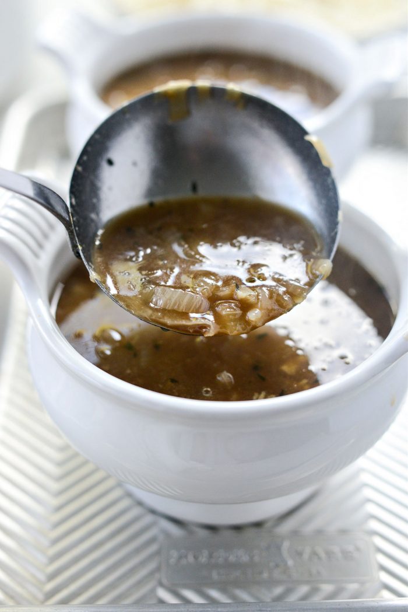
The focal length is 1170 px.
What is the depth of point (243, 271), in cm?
37.3
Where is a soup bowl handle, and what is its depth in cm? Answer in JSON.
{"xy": [73, 37], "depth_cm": 50.7}
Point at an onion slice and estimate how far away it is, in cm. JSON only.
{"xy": [178, 300], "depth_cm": 36.1}
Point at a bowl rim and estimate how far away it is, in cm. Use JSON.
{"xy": [200, 19], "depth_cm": 53.9}
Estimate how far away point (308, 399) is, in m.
0.34
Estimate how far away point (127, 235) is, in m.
0.38
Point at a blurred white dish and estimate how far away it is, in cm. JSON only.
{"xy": [222, 34], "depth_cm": 54.3}
